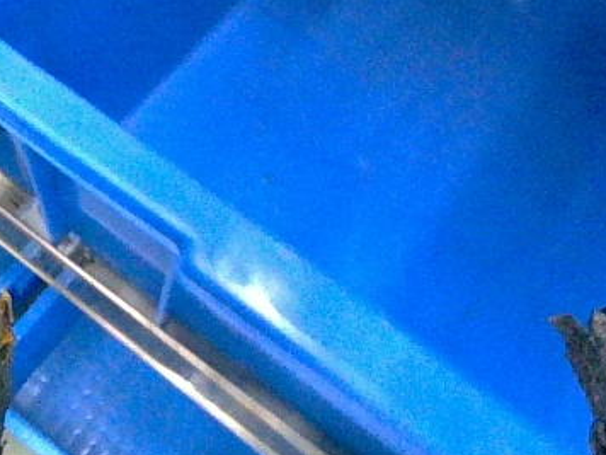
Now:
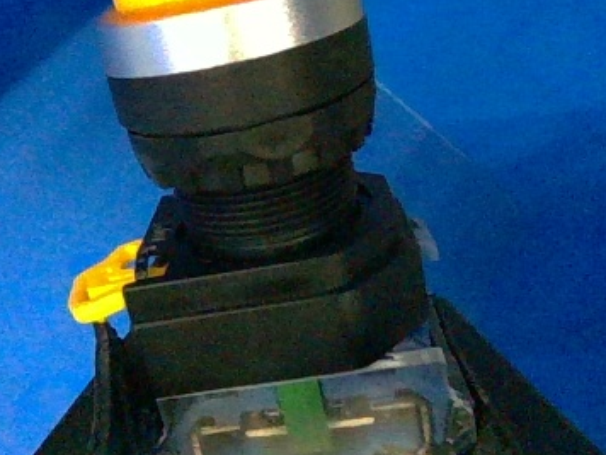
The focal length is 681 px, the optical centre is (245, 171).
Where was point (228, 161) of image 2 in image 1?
moved
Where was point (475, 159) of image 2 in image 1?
out of view
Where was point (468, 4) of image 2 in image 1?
out of view
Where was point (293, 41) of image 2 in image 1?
out of view
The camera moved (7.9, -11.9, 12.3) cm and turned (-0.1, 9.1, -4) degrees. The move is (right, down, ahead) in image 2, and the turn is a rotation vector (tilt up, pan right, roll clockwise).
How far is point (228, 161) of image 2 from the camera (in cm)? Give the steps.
In image 1: it moved, so can't triangulate
Estimated depth ≈ 7.1 cm
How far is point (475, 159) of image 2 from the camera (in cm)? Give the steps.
In image 1: out of view, so can't triangulate
Estimated depth ≈ 43.5 cm
